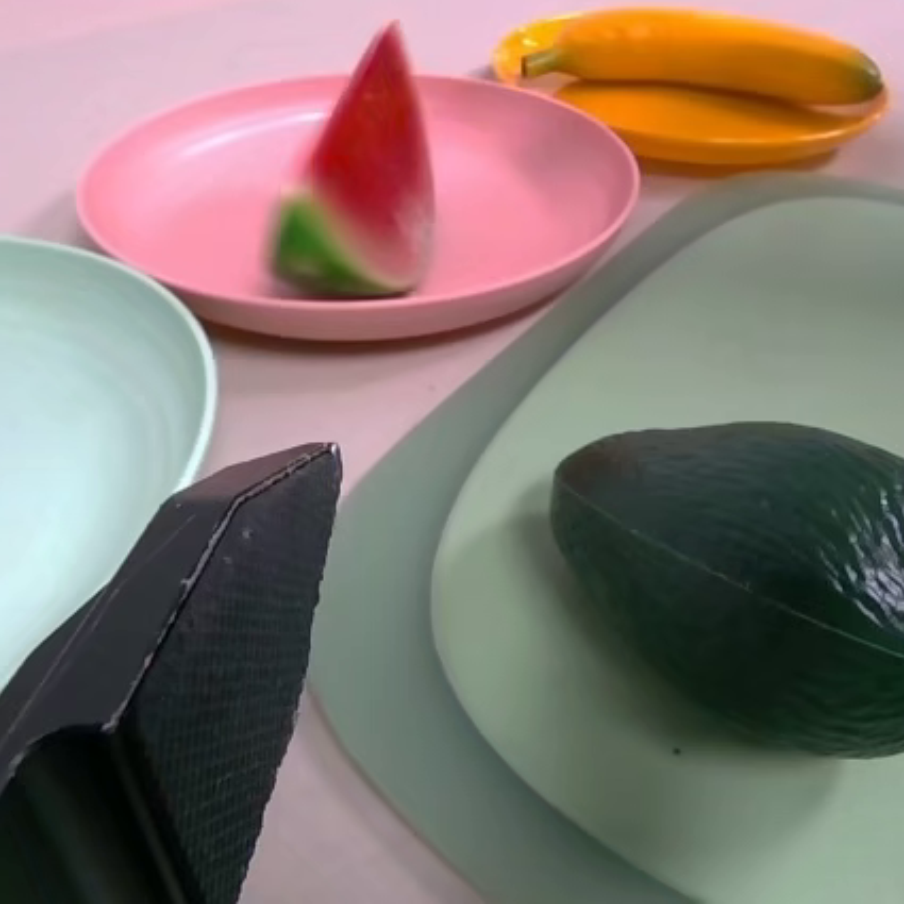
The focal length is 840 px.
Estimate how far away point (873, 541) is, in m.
0.12
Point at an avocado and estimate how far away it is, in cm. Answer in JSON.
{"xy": [768, 583], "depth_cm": 12.3}
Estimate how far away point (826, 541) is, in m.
0.12
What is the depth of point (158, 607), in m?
0.06
